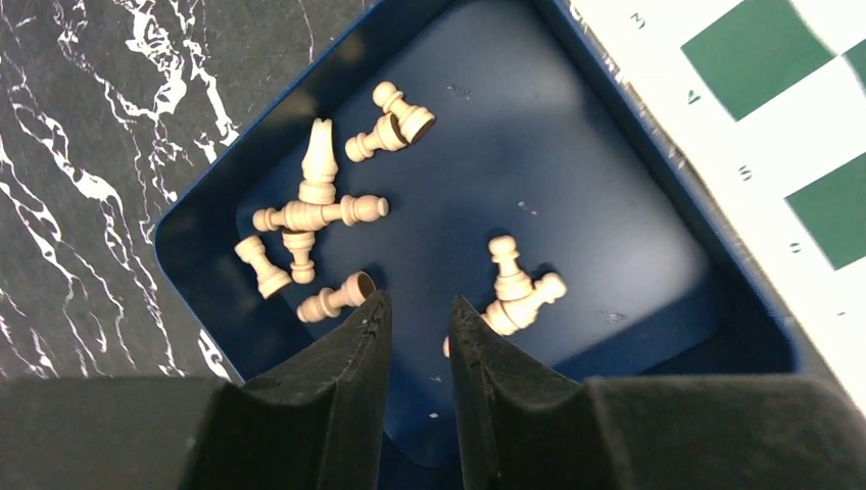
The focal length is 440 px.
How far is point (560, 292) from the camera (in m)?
0.19
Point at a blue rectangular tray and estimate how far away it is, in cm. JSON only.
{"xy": [536, 165], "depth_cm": 19.3}
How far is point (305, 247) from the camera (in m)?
0.22
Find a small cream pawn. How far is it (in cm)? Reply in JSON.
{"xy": [323, 305], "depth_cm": 22.0}
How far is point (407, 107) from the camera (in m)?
0.19
